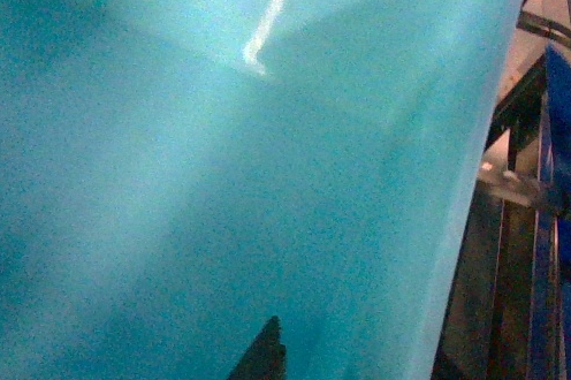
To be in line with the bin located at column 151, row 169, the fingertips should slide 6.6 cm to the left.
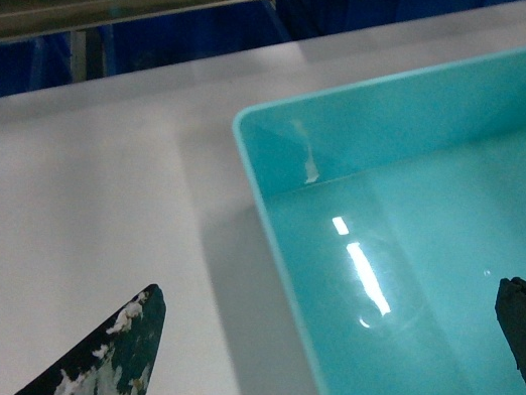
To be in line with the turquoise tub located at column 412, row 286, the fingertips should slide 7.6 cm to the right.
